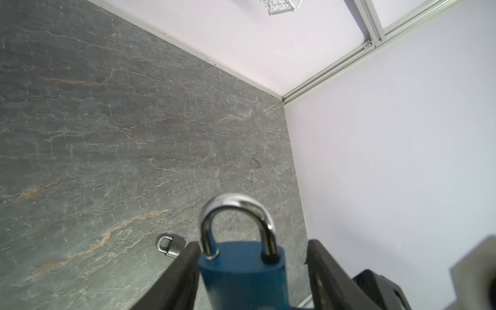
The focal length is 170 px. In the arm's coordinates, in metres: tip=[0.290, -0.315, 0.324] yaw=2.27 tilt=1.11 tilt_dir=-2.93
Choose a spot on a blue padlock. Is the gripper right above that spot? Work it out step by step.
Blue padlock: pixel (243, 267)
Where the gripper would land: (249, 253)
Error right in the picture ≈ -0.010 m
Error up in the picture ≈ -0.004 m
Picture right, in the arm's axes = (cos(yaw), sin(yaw)) = (cos(2.27), sin(2.27)) = (-0.644, 0.765)
Picture up, in the arm's axes = (-sin(yaw), cos(yaw)) = (-0.765, -0.644)
Move = error right * picture right + error up * picture up = -0.010 * (-0.644, 0.765) + (-0.004) * (-0.765, -0.644) = (0.010, -0.005) m
Goal = tip + move = (0.290, -0.315) + (0.010, -0.005) = (0.300, -0.320) m
Distance to move = sqrt(0.010^2 + (-0.005)^2) = 0.011 m
Lined up (within 0.02 m)? 0.011 < 0.02, so yes
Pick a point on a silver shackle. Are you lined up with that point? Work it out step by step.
Silver shackle: pixel (226, 201)
Where the gripper would land: (249, 253)
Error right in the picture ≈ -0.026 m
Error up in the picture ≈ 0.020 m
Picture right, in the arm's axes = (cos(yaw), sin(yaw)) = (cos(2.27), sin(2.27)) = (-0.644, 0.765)
Picture up, in the arm's axes = (-sin(yaw), cos(yaw)) = (-0.765, -0.644)
Move = error right * picture right + error up * picture up = -0.026 * (-0.644, 0.765) + 0.020 * (-0.765, -0.644) = (0.001, -0.033) m
Goal = tip + move = (0.290, -0.315) + (0.001, -0.033) = (0.291, -0.348) m
Distance to move = sqrt(0.001^2 + (-0.033)^2) = 0.033 m
Lined up (within 0.02 m)? 0.033 >= 0.02, so no
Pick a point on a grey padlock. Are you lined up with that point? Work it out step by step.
Grey padlock: pixel (176, 244)
Where the gripper would land: (249, 253)
Error right in the picture ≈ 0.083 m, after correcting for the viewing angle (in raw pixels, the point is left of the landing spot)
Error up in the picture ≈ 0.002 m
Picture right, in the arm's axes = (cos(yaw), sin(yaw)) = (cos(2.27), sin(2.27)) = (-0.644, 0.765)
Picture up, in the arm's axes = (-sin(yaw), cos(yaw)) = (-0.765, -0.644)
Move = error right * picture right + error up * picture up = 0.083 * (-0.644, 0.765) + 0.002 * (-0.765, -0.644) = (-0.055, 0.062) m
Goal = tip + move = (0.290, -0.315) + (-0.055, 0.062) = (0.235, -0.253) m
Distance to move = sqrt((-0.055)^2 + 0.062^2) = 0.083 m
Lined up (within 0.02 m)? 0.083 >= 0.02, so no
